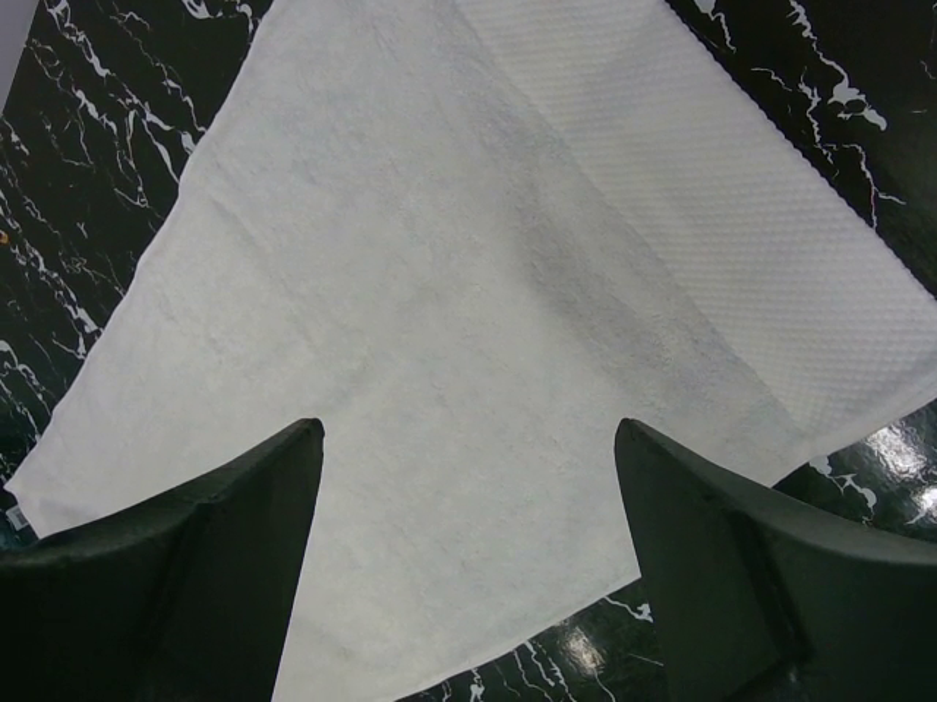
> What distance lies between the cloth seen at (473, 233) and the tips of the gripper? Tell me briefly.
The straight-line distance between the gripper tips and the cloth seen at (473, 233) is 19.7 centimetres.
